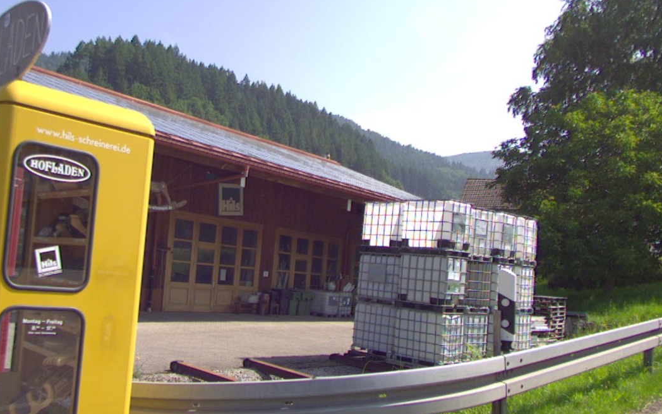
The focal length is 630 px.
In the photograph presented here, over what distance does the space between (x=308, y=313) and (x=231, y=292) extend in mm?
4400

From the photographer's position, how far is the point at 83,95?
11.6ft

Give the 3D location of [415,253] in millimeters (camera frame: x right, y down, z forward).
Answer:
(1801, 993, 14389)

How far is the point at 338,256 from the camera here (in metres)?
30.6

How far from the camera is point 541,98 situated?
41.8 m

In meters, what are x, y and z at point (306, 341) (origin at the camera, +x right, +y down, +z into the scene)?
(-0.71, 3.71, 17.98)

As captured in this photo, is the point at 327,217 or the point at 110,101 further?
the point at 327,217

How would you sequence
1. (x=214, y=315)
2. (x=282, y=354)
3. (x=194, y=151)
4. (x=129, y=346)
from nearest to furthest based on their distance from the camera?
(x=129, y=346), (x=282, y=354), (x=194, y=151), (x=214, y=315)

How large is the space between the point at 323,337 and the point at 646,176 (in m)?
15.4

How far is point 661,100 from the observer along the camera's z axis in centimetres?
3195

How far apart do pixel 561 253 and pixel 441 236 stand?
16.8 metres

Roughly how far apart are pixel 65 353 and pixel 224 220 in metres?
12.9

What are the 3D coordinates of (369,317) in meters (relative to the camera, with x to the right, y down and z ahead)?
(0.88, 2.51, 15.03)

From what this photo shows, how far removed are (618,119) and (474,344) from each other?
18525 millimetres

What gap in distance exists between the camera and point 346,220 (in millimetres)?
31161

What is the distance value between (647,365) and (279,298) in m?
18.7

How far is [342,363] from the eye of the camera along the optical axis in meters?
14.9

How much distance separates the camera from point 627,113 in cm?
2835

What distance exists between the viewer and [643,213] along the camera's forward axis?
98.4 feet

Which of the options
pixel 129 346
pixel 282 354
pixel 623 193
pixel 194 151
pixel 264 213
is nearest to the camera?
pixel 129 346

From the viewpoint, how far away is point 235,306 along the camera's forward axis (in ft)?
79.9

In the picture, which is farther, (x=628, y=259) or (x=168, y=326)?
(x=628, y=259)

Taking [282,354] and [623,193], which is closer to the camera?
[282,354]
